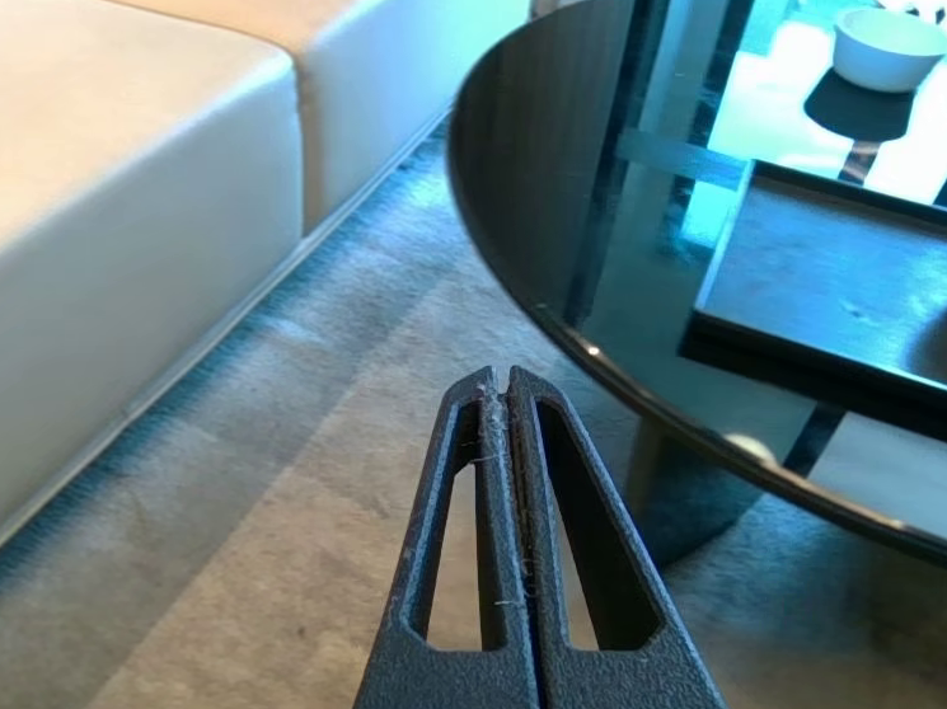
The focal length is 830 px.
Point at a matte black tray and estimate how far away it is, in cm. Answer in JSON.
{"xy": [823, 318], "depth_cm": 58.2}
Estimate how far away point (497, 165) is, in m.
0.720
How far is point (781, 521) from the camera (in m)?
0.999
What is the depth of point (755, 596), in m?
0.928
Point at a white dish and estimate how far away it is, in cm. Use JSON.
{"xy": [891, 45], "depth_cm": 88.4}
